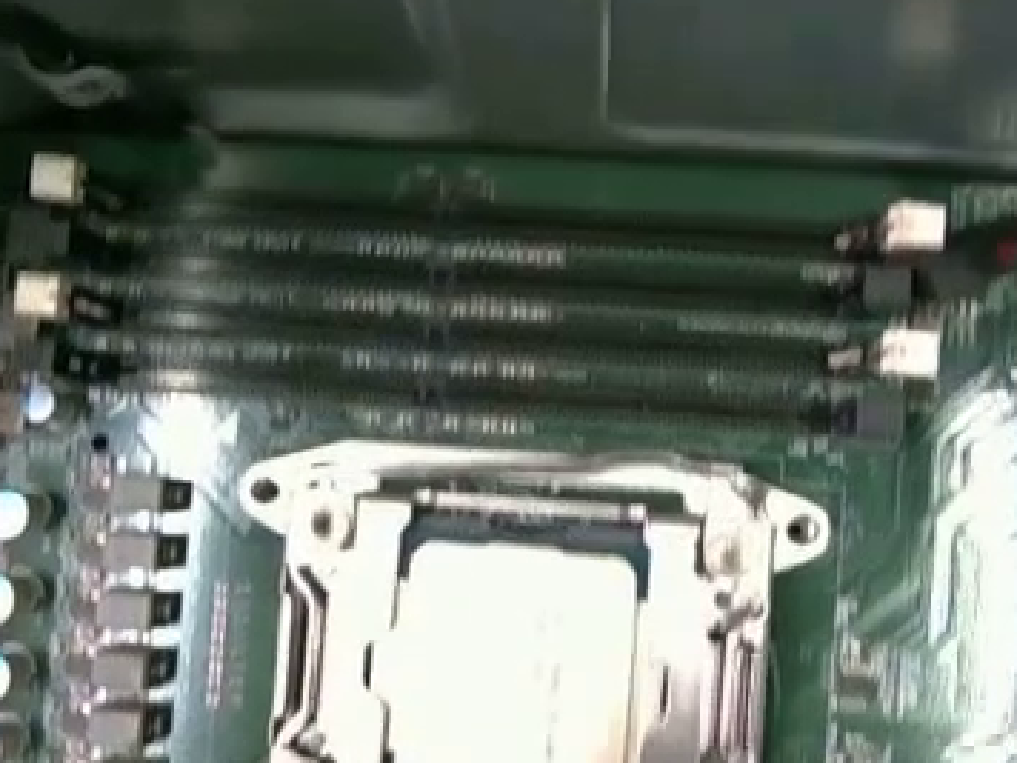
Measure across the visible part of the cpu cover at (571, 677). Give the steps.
Physical size: about 8.2 cm
Edges: (278, 659), (763, 689)
Apparent size = sqrt((763 - 278)^2 + (689 - 659)^2) = 486 px
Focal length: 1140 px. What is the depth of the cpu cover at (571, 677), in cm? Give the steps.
Depth = focal length * physical size / apparent size = 1140 * 8.2 / 486 = 19.2 cm
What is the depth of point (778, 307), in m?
0.196
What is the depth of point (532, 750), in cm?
18.8
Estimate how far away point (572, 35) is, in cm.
15.9
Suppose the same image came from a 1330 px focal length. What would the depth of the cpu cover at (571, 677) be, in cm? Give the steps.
Depth = focal length * physical size / apparent size = 1330 * 8.2 / 486 = 22.4 cm
